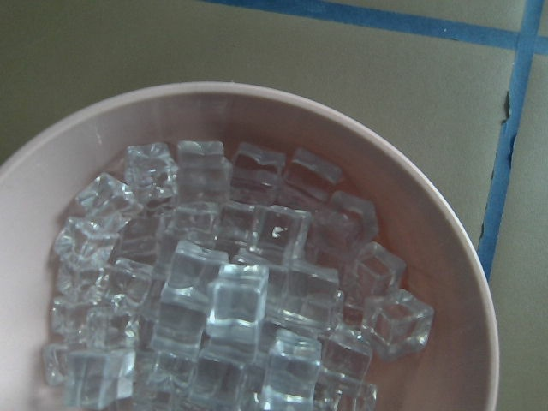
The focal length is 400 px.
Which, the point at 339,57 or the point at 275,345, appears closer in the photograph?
the point at 275,345

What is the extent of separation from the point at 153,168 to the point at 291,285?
7.9cm

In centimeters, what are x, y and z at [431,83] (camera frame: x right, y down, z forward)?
(9.0, -6.9, 22.7)

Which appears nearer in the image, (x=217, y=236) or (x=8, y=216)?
(x=8, y=216)

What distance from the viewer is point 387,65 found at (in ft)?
0.74

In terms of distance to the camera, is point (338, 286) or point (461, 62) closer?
point (338, 286)

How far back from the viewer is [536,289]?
9.31 inches

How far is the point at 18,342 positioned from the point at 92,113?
0.12 m

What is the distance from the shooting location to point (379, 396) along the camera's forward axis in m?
0.20

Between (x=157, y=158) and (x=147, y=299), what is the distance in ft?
0.22

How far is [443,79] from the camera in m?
0.23

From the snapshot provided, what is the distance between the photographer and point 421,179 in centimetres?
13.3

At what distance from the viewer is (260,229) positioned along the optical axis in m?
0.18

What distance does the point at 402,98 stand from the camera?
8.96 inches

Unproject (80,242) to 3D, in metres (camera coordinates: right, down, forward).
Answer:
(-0.089, 0.018, 0.181)

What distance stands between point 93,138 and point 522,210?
23.1 cm

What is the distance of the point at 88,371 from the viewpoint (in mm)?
175

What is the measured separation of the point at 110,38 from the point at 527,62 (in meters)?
0.24

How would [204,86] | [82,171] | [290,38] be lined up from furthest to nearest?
[290,38]
[82,171]
[204,86]

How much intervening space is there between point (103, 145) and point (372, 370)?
0.16m

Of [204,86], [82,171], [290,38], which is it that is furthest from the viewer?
[290,38]

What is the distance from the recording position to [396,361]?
0.19m

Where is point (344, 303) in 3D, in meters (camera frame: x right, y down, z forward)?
(0.032, 0.046, 0.183)
